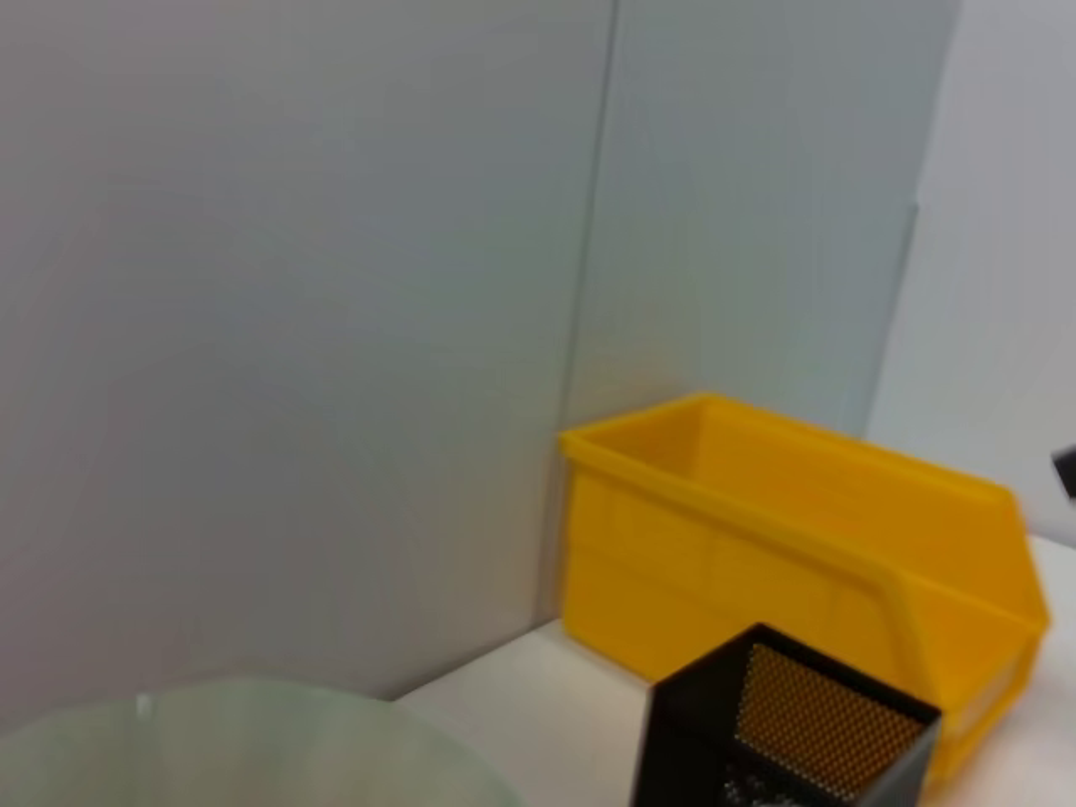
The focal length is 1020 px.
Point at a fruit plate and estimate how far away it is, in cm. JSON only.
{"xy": [254, 740], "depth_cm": 39.5}
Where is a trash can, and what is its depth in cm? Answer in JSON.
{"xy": [807, 538], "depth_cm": 44.3}
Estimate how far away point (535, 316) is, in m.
0.495
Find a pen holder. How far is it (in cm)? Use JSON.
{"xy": [791, 732], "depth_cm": 38.0}
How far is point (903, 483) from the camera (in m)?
0.544
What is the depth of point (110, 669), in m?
0.380
